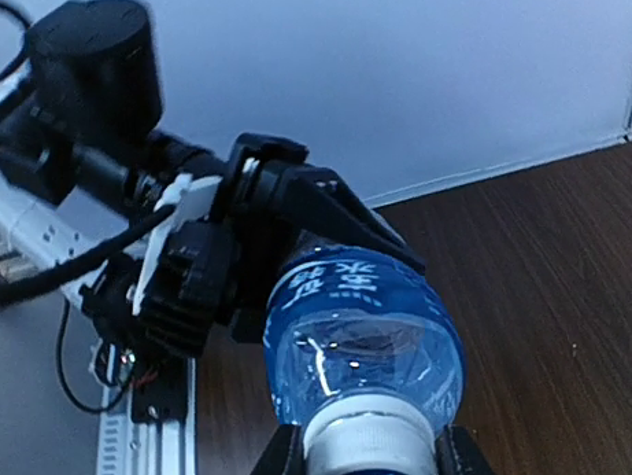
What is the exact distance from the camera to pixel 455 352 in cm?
13.2

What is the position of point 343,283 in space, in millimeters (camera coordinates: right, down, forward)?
(8, 14, 139)

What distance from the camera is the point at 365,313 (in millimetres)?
129

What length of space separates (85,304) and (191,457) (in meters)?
0.189

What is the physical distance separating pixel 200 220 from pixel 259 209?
1.05 inches

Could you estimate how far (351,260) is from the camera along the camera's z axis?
0.149m

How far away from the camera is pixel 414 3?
48.8 cm

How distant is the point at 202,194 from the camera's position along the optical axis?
197 mm

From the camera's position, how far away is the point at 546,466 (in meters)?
0.356

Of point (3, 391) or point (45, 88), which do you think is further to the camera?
point (3, 391)

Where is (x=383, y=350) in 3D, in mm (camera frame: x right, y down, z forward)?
(17, 30, 120)

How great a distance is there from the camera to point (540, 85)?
585 millimetres

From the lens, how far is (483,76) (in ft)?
1.855

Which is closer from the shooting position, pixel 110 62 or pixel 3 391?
pixel 110 62

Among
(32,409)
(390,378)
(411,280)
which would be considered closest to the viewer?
(390,378)

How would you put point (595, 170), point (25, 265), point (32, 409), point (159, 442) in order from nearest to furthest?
1. point (159, 442)
2. point (32, 409)
3. point (595, 170)
4. point (25, 265)

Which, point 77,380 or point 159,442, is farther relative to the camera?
point 77,380

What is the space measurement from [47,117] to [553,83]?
628 millimetres

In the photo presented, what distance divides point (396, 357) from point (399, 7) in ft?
1.578

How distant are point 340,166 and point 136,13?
0.462 metres

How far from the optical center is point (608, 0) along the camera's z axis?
0.489m

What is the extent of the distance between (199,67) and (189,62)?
0.014 meters

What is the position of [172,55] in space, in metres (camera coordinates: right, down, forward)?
(-0.173, -0.208, 0.500)
